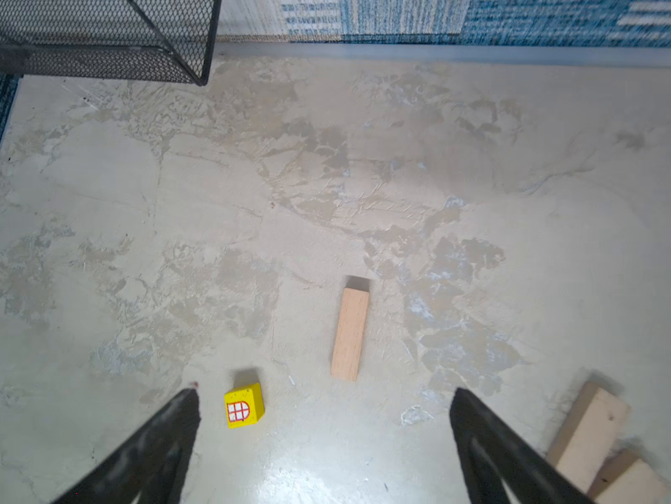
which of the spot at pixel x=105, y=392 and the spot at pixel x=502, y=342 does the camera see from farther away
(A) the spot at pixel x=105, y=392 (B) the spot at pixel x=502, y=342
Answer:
(A)
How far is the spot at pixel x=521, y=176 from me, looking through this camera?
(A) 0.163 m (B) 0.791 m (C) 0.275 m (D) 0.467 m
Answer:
(C)
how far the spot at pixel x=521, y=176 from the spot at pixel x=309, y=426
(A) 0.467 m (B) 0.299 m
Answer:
(B)
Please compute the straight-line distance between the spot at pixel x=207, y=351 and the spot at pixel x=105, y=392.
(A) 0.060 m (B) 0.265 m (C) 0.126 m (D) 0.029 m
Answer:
(C)
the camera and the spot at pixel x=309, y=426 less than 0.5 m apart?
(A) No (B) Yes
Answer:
(B)
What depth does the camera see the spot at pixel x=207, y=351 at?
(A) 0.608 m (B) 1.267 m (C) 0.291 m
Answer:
(C)
